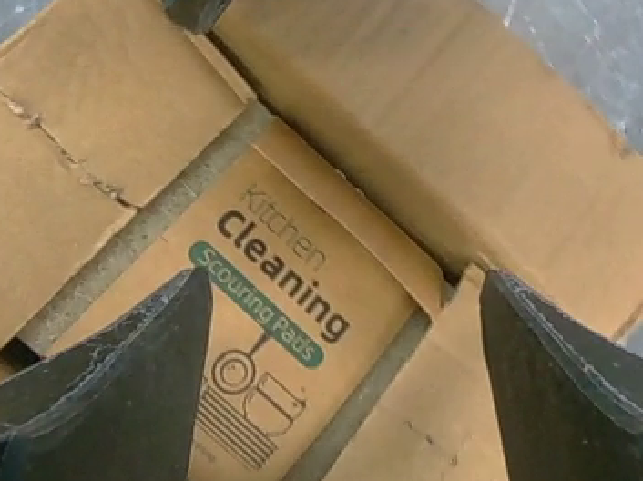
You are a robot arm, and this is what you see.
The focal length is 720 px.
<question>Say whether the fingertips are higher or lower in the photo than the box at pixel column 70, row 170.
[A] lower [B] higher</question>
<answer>A</answer>
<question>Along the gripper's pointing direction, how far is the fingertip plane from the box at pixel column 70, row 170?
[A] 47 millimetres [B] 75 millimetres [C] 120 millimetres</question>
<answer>A</answer>
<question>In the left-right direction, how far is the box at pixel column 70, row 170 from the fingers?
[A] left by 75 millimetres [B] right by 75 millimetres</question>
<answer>A</answer>
